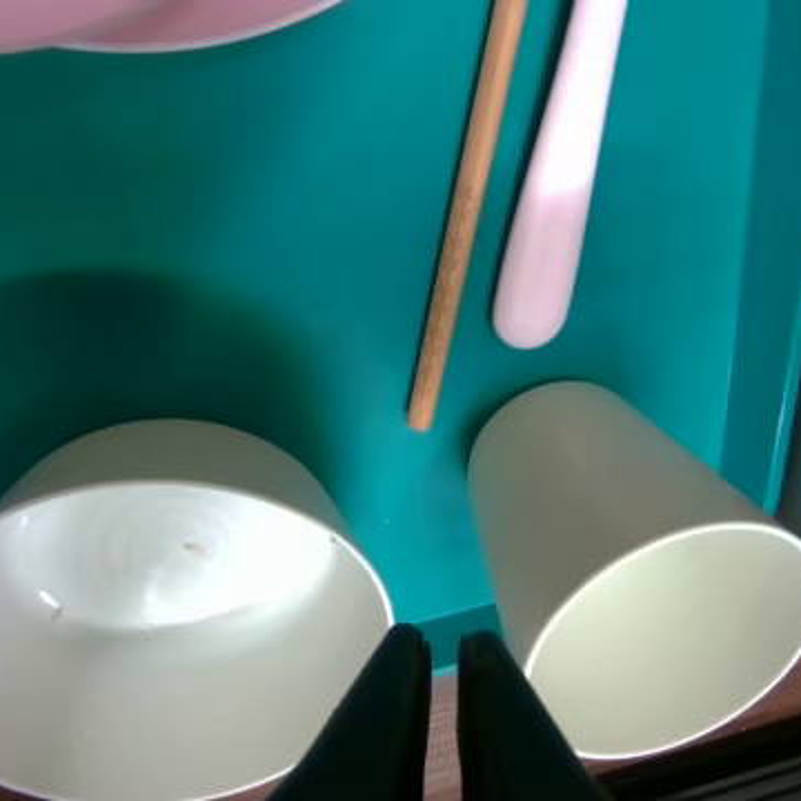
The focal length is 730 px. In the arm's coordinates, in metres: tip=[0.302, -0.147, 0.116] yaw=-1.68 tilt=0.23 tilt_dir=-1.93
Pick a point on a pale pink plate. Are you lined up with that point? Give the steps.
Pale pink plate: pixel (143, 36)
Spot straight below the gripper: (345, 316)
Error right in the image ≈ -0.037 m
Error up in the image ≈ 0.069 m
Image right, in the arm's axes = (cos(yaw), sin(yaw)) = (cos(-1.68), sin(-1.68)) = (-0.109, -0.994)
Image up, in the arm's axes = (-sin(yaw), cos(yaw)) = (0.994, -0.109)
Move = error right × image right + error up × image up = -0.037 × (-0.109, -0.994) + 0.069 × (0.994, -0.109) = (0.073, 0.029) m
Goal = tip + move = (0.302, -0.147) + (0.073, 0.029) = (0.375, -0.118) m
Length of the move = √(0.073² + 0.029²) = 0.079 m
Lined up (within 0.02 m)? 0.079 ≥ 0.02, so no
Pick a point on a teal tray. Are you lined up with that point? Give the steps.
Teal tray: pixel (70, 243)
Spot straight below the gripper: (345, 316)
Error right in the image ≈ -0.065 m
Error up in the image ≈ 0.024 m
Image right, in the arm's axes = (cos(yaw), sin(yaw)) = (cos(-1.68), sin(-1.68)) = (-0.109, -0.994)
Image up, in the arm's axes = (-sin(yaw), cos(yaw)) = (0.994, -0.109)
Move = error right × image right + error up × image up = -0.065 × (-0.109, -0.994) + 0.024 × (0.994, -0.109) = (0.031, 0.062) m
Goal = tip + move = (0.302, -0.147) + (0.031, 0.062) = (0.333, -0.085) m
Length of the move = √(0.031² + 0.062²) = 0.069 m
Lined up (within 0.02 m)? 0.069 ≥ 0.02, so no
